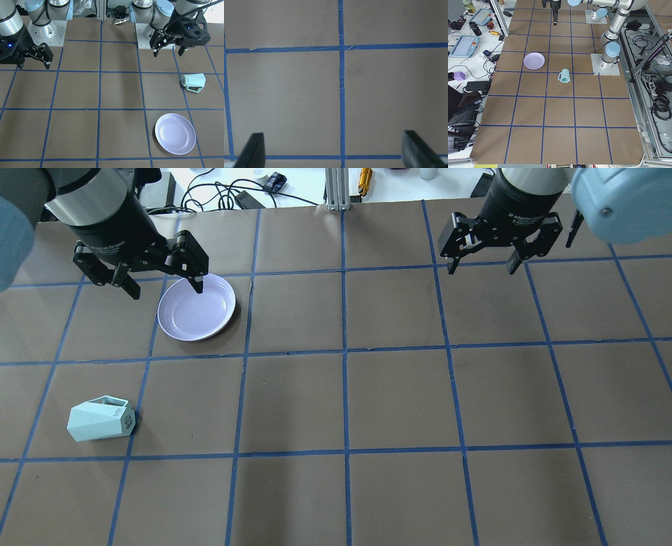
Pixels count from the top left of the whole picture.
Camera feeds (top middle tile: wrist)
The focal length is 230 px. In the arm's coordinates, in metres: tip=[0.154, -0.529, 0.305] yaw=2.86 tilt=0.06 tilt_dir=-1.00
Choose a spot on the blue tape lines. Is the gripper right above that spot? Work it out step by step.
Blue tape lines: pixel (341, 47)
Where the gripper would land: (328, 72)
Gap right in the image: about 0.027 m
Gap up in the image: about 0.051 m
Image right, in the arm's axes = (cos(yaw), sin(yaw)) = (cos(2.86), sin(2.86)) = (-0.961, 0.278)
Image up, in the arm's axes = (-sin(yaw), cos(yaw)) = (-0.278, -0.961)
Move = gap right * image right + gap up * image up = 0.027 * (-0.961, 0.278) + 0.051 * (-0.278, -0.961) = (-0.040, -0.042) m
Goal = tip + move = (0.154, -0.529) + (-0.040, -0.042) = (0.114, -0.571) m
Length of the move = sqrt((-0.040)^2 + (-0.042)^2) = 0.058 m
Lined up (within 0.02 m)? 0.058 >= 0.02, so no
